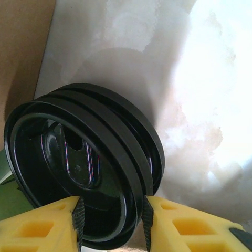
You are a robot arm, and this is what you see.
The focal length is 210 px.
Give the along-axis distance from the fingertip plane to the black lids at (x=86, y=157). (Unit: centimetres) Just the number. 3.6
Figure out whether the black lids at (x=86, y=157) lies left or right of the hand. left
